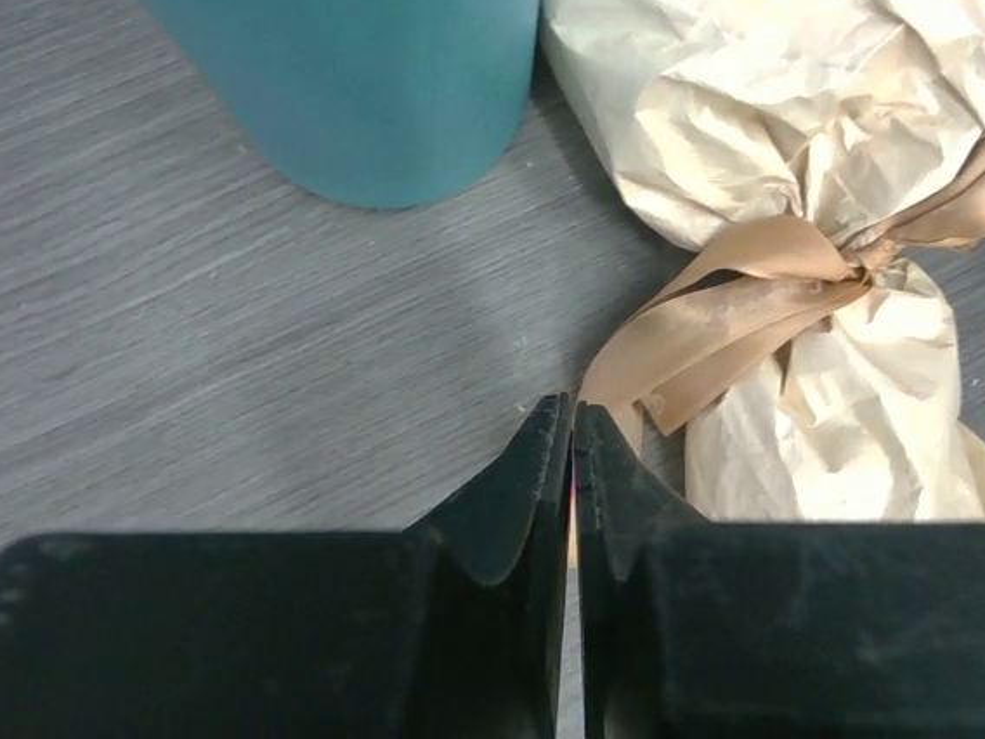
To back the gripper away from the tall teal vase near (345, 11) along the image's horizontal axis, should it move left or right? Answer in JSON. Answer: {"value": "right"}
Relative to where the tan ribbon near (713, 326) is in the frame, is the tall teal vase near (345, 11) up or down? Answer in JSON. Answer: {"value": "up"}
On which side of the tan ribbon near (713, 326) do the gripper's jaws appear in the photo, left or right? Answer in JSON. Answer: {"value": "left"}
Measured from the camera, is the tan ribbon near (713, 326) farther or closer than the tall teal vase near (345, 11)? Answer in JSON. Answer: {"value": "farther"}
